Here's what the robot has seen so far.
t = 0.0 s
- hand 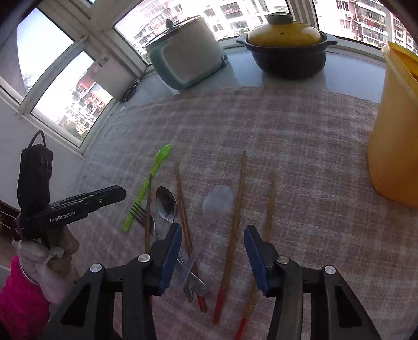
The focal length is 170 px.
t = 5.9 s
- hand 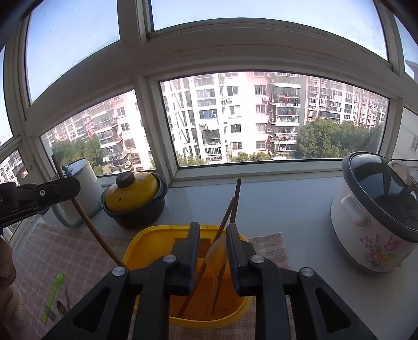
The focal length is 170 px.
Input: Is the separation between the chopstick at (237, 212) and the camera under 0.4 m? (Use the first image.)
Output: yes
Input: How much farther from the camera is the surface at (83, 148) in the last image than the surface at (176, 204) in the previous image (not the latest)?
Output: 0.296 m
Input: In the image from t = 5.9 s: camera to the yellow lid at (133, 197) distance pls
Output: 0.339 m
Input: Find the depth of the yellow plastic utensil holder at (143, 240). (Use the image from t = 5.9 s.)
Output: 0.189 m
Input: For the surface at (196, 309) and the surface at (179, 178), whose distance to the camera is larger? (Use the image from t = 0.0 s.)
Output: the surface at (179, 178)
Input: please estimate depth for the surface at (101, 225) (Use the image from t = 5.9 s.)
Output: 0.391 m
